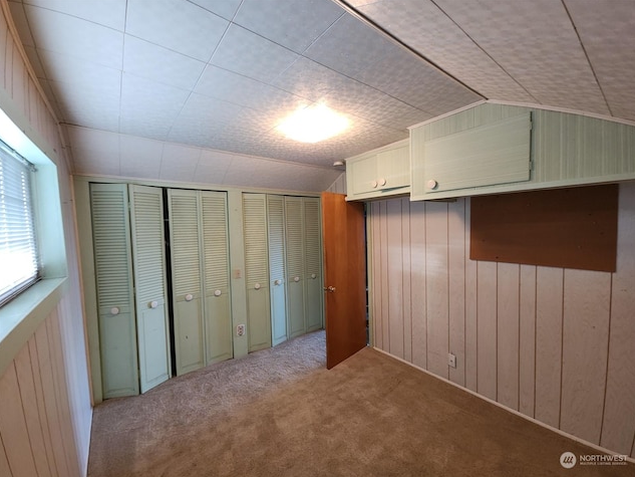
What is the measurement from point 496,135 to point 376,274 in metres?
1.77

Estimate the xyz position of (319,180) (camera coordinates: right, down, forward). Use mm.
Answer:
(27, -747, 3325)

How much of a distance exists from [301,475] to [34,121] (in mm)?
2249

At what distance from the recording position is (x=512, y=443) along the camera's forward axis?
1.68m

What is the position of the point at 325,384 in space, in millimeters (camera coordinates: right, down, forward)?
(75, 1339, 2385)

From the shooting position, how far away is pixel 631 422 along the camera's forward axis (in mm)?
1504

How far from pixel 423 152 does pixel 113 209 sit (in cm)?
259

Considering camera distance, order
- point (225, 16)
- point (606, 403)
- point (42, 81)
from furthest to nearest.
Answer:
point (606, 403), point (42, 81), point (225, 16)

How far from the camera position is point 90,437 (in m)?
1.85

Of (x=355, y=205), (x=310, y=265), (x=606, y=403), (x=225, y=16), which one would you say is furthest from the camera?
(x=310, y=265)

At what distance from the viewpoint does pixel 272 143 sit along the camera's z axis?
2.15 m

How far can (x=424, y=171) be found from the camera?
1.85m

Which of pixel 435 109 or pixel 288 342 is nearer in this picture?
pixel 435 109

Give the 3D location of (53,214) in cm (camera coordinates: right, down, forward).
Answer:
(-139, -13, 136)

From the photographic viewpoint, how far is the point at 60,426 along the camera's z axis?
1.15m

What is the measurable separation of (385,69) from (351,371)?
251 cm

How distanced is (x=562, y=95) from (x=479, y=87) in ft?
1.15

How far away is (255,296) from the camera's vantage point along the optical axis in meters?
3.11

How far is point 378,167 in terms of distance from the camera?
234 cm

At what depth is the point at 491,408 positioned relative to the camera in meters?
2.00

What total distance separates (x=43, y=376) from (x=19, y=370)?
30cm

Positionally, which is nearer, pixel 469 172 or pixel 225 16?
pixel 225 16

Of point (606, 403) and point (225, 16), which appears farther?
point (606, 403)
